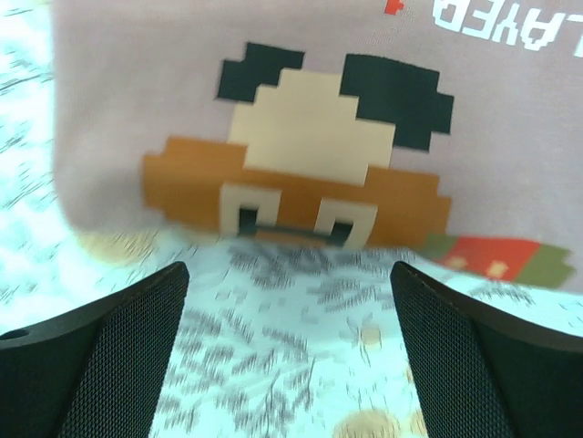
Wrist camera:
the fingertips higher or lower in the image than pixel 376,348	higher
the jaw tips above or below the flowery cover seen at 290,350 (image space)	above
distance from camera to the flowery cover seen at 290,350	18.9 centimetres
